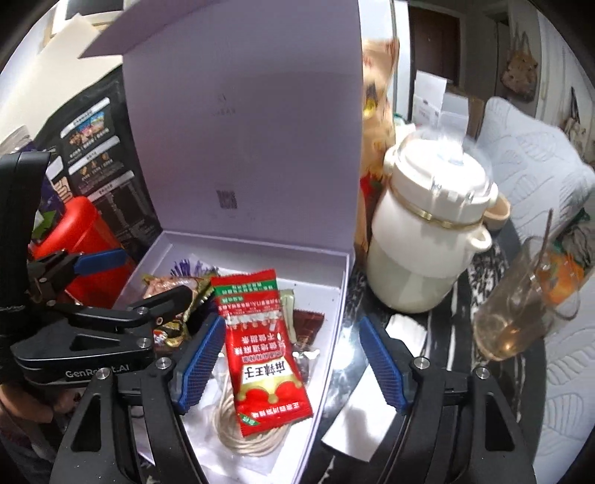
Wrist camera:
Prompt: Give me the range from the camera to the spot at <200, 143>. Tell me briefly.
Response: Looks like 16.3 centimeters.

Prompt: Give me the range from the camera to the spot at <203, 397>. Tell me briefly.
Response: Looks like 17.1 centimeters.

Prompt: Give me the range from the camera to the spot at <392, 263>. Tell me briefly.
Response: Looks like 16.8 centimeters.

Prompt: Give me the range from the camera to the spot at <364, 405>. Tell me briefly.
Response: Looks like 14.2 centimeters.

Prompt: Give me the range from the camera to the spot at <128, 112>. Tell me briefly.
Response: Looks like 15.3 centimeters.

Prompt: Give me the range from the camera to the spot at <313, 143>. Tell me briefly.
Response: Looks like 14.2 centimeters.

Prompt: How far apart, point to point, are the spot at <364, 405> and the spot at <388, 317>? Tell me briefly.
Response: The distance is about 9.4 centimeters.

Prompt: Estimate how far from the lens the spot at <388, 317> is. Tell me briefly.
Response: About 20.8 centimeters from the camera.

